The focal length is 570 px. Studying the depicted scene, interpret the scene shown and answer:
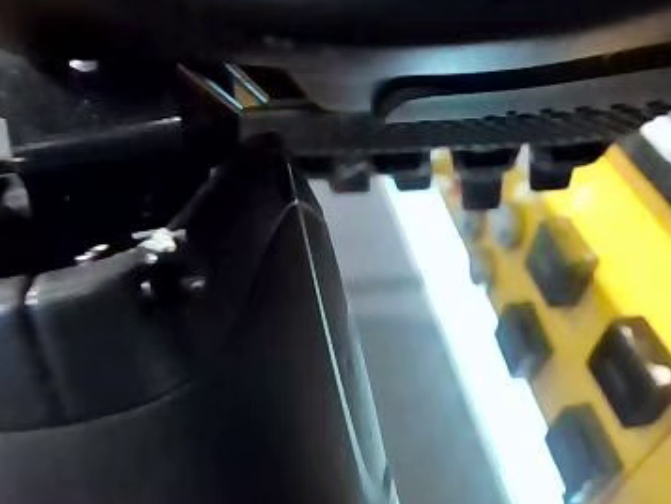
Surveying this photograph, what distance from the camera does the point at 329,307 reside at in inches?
3.30

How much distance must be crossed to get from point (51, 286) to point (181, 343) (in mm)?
13

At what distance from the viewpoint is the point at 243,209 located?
0.217 feet

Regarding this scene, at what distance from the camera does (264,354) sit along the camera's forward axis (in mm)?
64

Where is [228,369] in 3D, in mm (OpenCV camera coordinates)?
(-11, 12, 60)

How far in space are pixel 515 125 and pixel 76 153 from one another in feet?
0.181

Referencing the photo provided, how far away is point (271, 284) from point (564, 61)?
41mm

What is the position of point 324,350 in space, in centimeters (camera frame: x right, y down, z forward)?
(-0.1, 1.3, 7.4)

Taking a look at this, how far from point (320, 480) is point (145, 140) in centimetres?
4.7

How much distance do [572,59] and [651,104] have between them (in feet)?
0.067

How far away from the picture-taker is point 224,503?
0.063 meters

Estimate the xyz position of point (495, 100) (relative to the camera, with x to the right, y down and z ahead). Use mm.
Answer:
(20, -19, 68)

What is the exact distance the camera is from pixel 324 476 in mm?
74

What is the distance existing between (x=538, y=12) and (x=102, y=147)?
0.155 ft

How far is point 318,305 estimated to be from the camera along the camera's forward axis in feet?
0.250

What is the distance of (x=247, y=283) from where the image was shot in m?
0.064

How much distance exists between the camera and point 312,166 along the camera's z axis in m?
0.105

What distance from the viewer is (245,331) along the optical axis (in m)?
0.062
